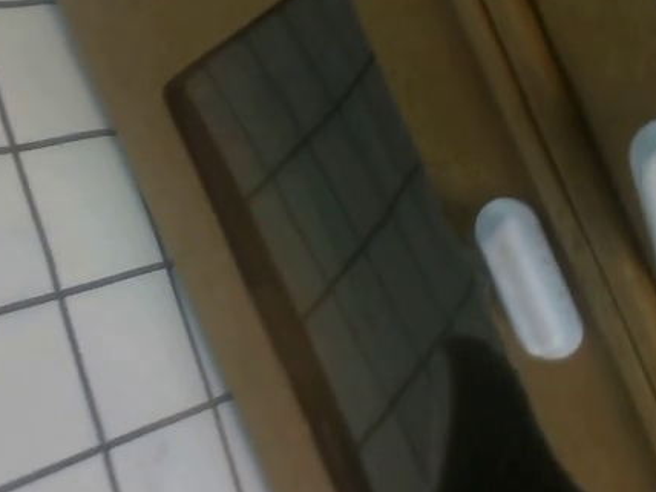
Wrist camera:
Input: Tell me whether the spot at (x=249, y=432) is closer to the camera than the spot at (x=311, y=190).
Output: No.
Input: Tell me whether the spot at (x=126, y=72) is closer to the camera than the spot at (x=511, y=261).
Output: No.
Input: Tell me whether the spot at (x=362, y=451) is closer to the camera than the spot at (x=632, y=82).
Output: No.
